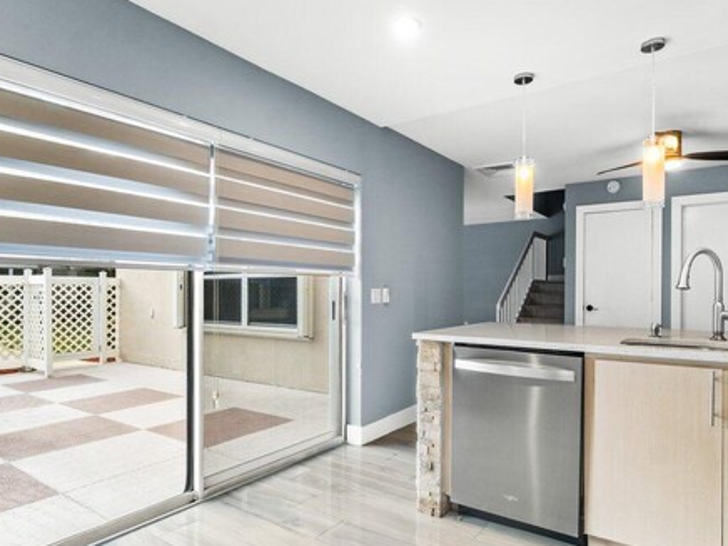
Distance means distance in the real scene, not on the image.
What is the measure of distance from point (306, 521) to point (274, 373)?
3.23 meters

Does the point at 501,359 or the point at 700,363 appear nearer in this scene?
the point at 700,363

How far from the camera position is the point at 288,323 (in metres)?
5.21

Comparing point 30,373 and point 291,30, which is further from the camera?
point 30,373

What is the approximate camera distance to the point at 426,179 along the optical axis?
4.49 metres

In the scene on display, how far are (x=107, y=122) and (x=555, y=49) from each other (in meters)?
2.29

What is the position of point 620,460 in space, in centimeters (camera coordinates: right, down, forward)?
(111, 81, 191)

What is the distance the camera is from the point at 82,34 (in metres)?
2.19

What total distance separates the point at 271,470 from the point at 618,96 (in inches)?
134

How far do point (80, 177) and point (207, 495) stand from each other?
5.82 feet

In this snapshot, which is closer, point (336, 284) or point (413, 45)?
point (413, 45)

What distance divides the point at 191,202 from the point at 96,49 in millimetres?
757

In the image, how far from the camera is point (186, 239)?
2551 millimetres

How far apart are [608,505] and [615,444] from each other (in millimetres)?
271

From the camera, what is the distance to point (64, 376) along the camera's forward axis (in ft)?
20.8

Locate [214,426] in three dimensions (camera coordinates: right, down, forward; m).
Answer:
(-1.28, 1.34, 4.11)

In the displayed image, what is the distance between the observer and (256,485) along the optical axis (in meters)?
2.87

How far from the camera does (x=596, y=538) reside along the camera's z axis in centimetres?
200

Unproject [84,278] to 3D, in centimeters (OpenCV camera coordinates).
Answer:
(-398, 10, 711)

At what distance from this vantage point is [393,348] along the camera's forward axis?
13.1ft

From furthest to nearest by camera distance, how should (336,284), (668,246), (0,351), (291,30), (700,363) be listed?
1. (0,351)
2. (668,246)
3. (336,284)
4. (291,30)
5. (700,363)

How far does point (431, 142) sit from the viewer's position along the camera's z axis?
14.2 feet

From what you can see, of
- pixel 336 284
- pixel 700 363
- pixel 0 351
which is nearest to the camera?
pixel 700 363
